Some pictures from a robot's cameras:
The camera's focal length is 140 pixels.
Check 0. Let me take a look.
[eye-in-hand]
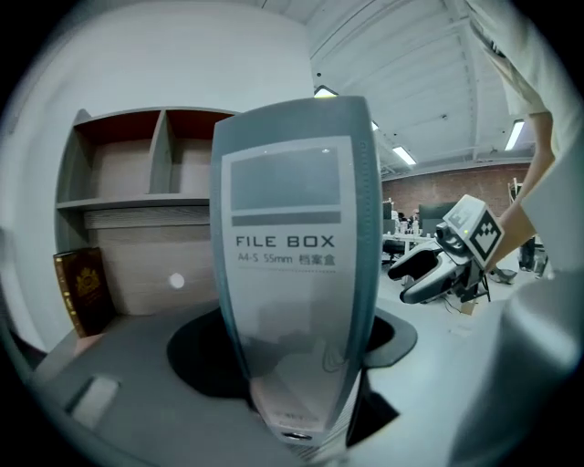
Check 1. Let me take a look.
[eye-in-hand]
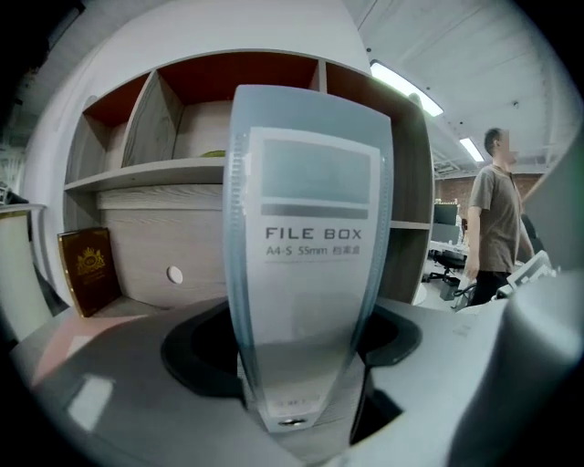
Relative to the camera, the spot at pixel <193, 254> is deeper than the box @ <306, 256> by 0.22 m.
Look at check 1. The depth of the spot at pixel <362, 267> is 0.06 m.
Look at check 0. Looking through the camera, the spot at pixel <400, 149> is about 2.25 m away.
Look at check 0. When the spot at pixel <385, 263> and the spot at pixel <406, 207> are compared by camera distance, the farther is the spot at pixel <406, 207>.
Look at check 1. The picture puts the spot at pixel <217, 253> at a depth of 0.28 m.
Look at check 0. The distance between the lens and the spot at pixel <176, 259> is 0.32 m.
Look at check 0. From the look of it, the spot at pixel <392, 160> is 3.43 m from the camera.
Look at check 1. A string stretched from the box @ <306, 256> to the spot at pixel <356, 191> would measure 0.04 m.
